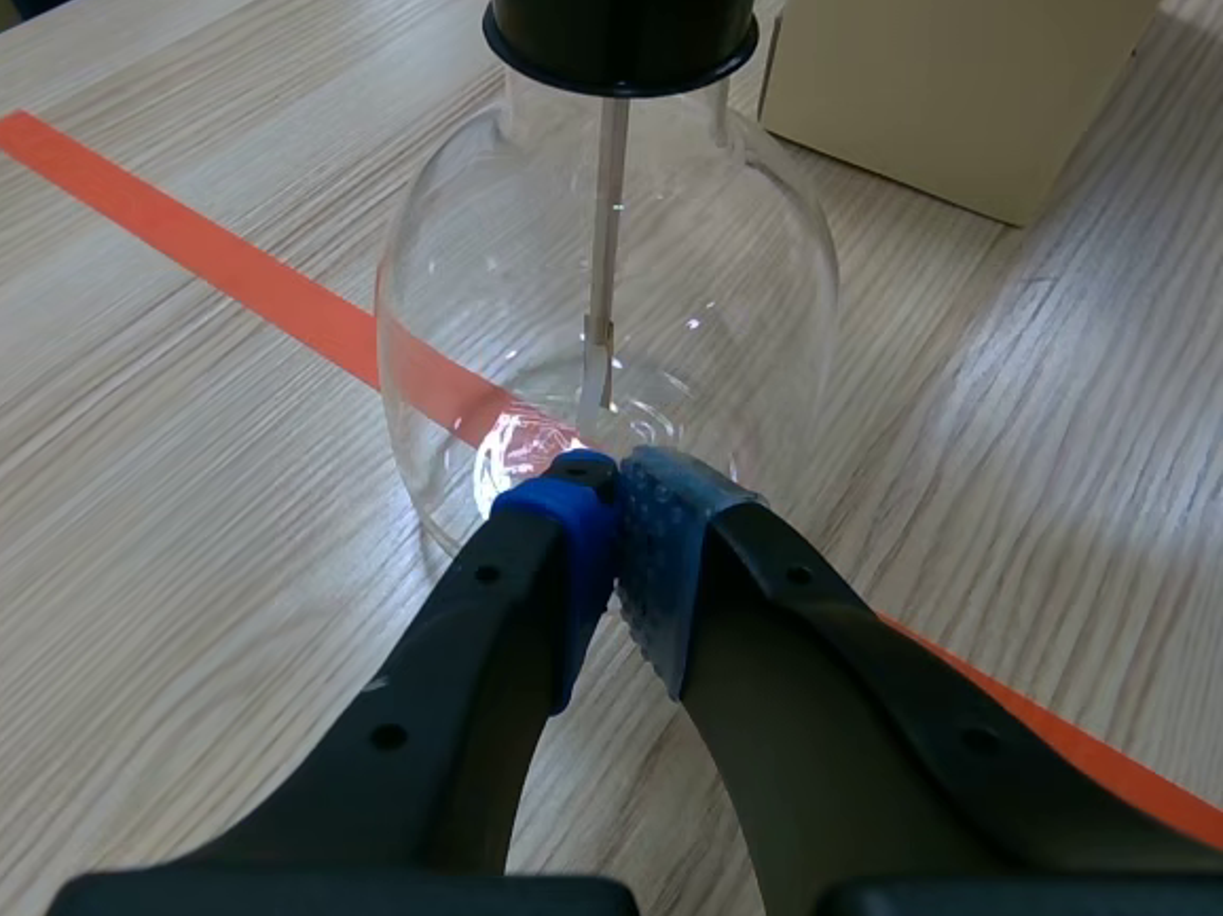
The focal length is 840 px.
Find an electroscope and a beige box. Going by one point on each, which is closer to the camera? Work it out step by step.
Electroscope: pixel (614, 288), depth ~ 13.2 cm
Beige box: pixel (959, 45), depth ~ 23.8 cm
Compare the depths: 13.2 < 23.8
Closer to the camera: electroscope
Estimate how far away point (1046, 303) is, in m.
0.244
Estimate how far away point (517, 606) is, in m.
0.096
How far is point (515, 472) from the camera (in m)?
0.157
